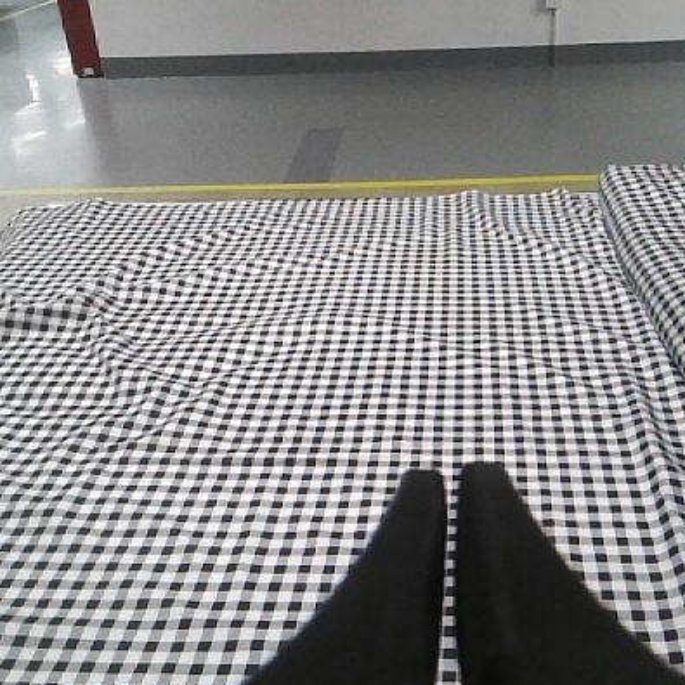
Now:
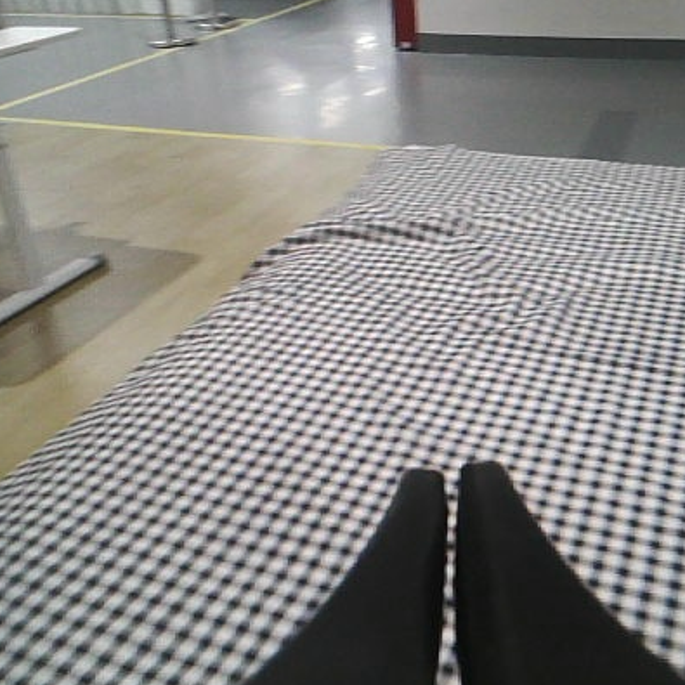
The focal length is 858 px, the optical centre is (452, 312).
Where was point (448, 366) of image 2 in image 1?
[57, 507]
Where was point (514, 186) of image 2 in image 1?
[171, 242]
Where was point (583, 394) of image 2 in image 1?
[228, 513]
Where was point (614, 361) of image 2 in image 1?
[269, 458]
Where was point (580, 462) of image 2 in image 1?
[212, 617]
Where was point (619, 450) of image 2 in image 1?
[264, 586]
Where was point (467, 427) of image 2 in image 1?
[70, 596]
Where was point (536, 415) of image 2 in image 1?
[165, 556]
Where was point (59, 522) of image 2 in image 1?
out of view
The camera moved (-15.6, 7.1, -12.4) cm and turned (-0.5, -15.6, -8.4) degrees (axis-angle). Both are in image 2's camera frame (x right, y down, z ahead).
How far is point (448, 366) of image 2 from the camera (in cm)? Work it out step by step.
Match in image 1: (57, 507)
Lens distortion: small
Corrected for the turn = (57, 507) rotated by (0.5, 15.6, 8.4) degrees = (293, 445)
Parallax in x = 293 - 448 = -155 px
Pixels from centre = 293 - 452 = -159 px
Depth = (focal length · move right - pixels from centre · move ahead) / parallax = (858 · (-15.6) - (-159) · (-12.4)) / (-155) = (-13384.8 - 1971.6) / (-155) = -15356.4 / (-155) = 99.1 cm
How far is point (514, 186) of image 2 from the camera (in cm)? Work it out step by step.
Match in image 1: (171, 242)
Lens distortion: small
Corrected for the turn = (171, 242) rotated by (0.5, 15.6, 8.4) degrees = (426, 216)
Parallax in x = 426 - 514 = -88 px
Pixels from centre = 426 - 452 = -26 px
Depth = (focal length · move right - pixels from centre · move ahead) / parallax = (858 · (-15.6) - (-26) · (-12.4)) / (-88) = (-13384.8 - 322.4) / (-88) = -13707.2 / (-88) = 155.8 cm
